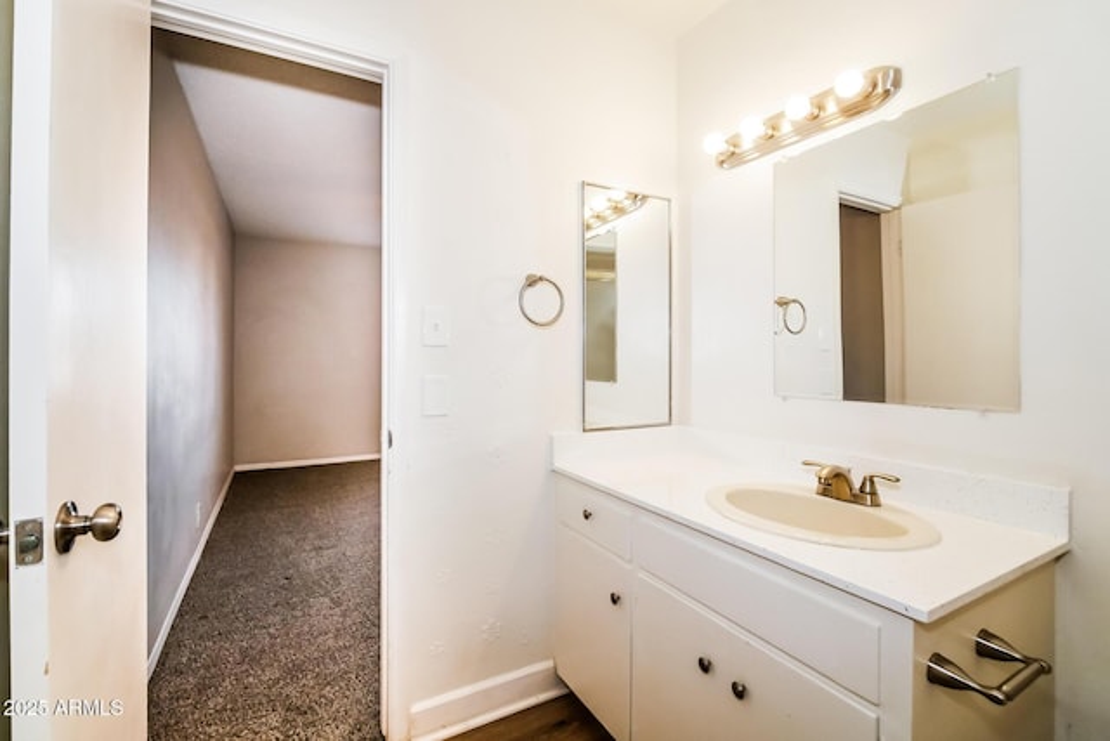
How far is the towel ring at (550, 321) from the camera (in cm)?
163.0
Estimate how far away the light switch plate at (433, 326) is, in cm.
148.3
